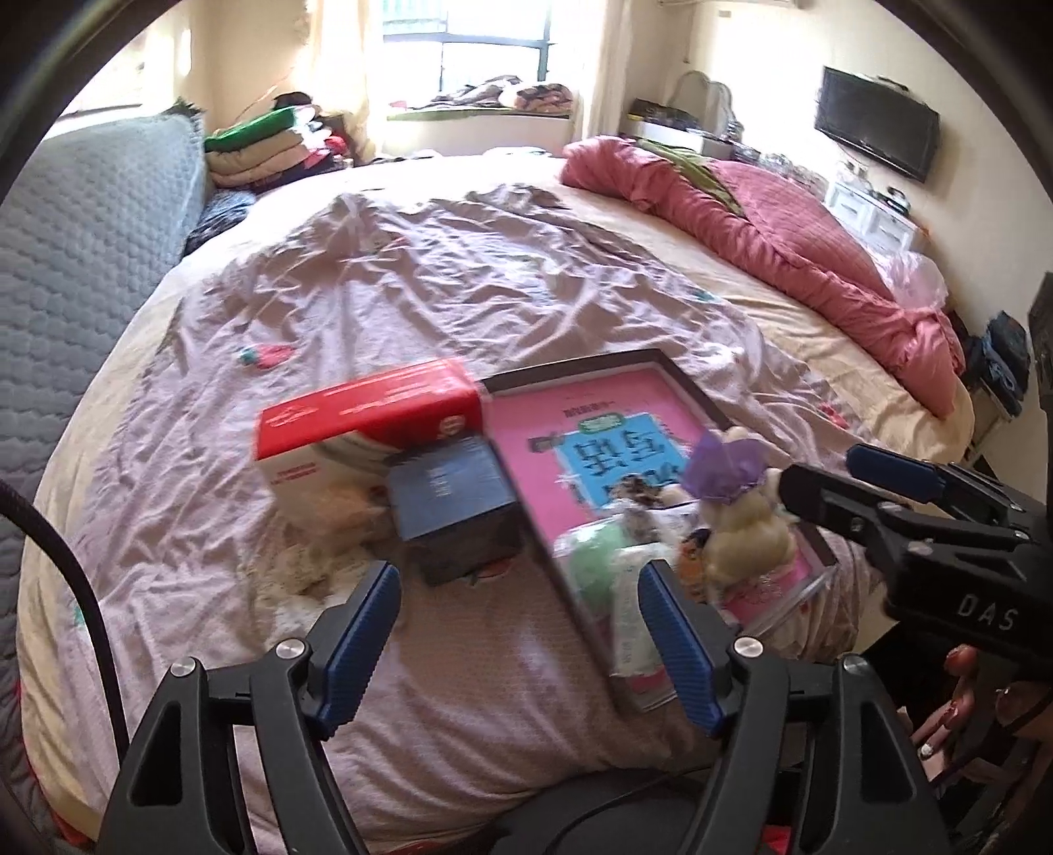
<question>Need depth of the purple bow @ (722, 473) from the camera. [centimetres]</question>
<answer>Around 23.8cm.</answer>
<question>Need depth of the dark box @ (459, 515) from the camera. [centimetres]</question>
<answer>Around 24.9cm.</answer>
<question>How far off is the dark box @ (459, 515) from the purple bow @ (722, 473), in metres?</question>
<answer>Roughly 0.171m in a straight line.</answer>
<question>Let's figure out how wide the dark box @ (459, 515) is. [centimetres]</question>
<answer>Close to 7.8cm.</answer>
